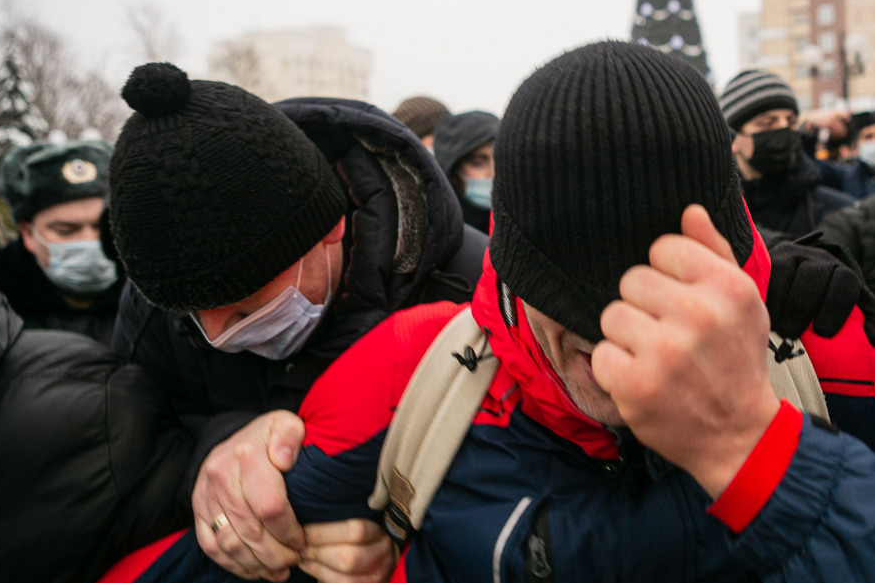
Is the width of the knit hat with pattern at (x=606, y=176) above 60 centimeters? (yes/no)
No.

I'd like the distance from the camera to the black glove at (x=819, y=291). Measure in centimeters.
76.8

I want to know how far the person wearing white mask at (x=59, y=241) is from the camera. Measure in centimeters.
153.3

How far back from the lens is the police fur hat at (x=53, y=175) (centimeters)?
152.9

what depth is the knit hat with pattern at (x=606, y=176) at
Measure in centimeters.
62.9

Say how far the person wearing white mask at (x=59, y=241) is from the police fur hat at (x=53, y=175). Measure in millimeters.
126

